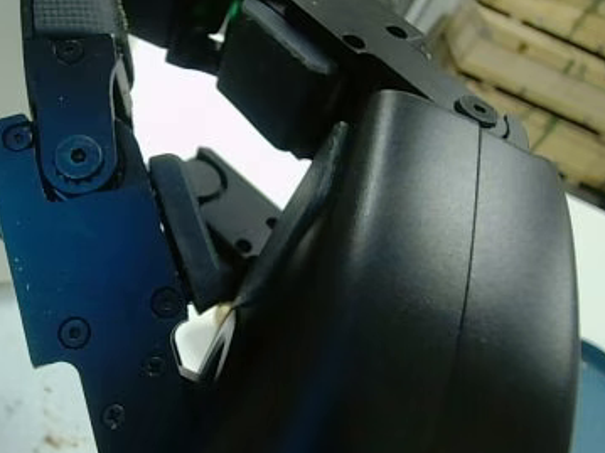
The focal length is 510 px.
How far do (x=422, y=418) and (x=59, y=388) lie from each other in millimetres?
203

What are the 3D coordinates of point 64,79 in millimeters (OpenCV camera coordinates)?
(-34, -21, 68)

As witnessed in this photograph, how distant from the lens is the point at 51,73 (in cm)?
6.8

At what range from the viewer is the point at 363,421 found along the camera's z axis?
5.3 cm

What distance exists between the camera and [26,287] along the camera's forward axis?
66 millimetres

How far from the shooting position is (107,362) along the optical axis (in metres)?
0.07

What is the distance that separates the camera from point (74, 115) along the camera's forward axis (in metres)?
0.07

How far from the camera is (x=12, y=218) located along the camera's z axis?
6.6cm

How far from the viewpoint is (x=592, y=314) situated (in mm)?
470

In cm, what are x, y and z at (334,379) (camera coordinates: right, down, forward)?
(0.3, 1.6, 5.5)

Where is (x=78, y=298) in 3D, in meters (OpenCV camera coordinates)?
(-0.031, 0.010, 0.068)

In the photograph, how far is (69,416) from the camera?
0.20 metres

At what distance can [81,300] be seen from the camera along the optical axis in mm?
68
